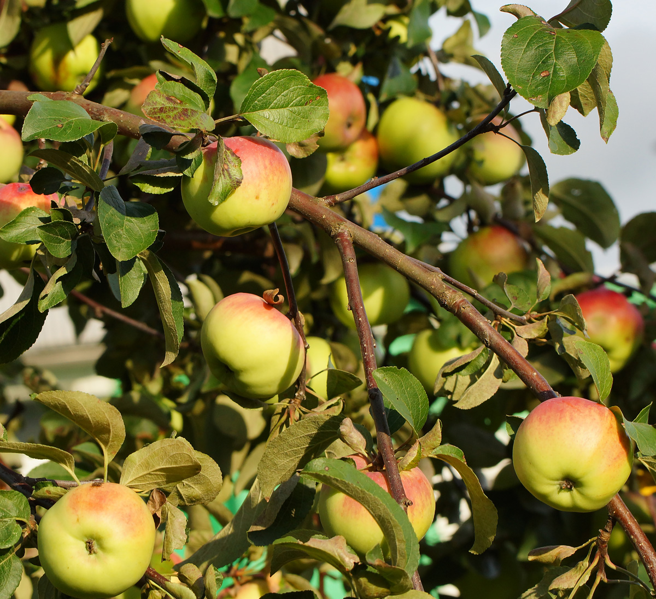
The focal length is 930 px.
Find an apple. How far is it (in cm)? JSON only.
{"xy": [573, 453], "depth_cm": 55.4}
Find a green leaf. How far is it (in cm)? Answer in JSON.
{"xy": [165, 303], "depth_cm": 58.7}
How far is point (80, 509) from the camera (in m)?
0.54
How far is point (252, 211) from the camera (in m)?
0.58
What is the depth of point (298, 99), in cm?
56.9
